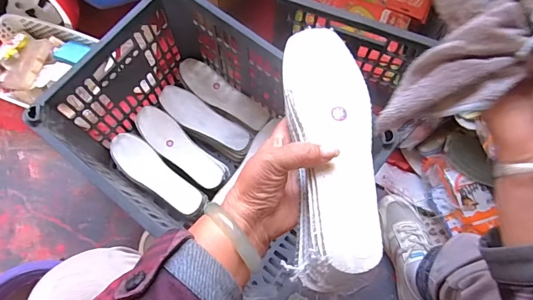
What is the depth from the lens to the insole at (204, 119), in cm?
82.9
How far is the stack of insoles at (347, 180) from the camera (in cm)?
35.4
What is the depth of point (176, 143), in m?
0.800
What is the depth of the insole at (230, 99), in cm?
83.9
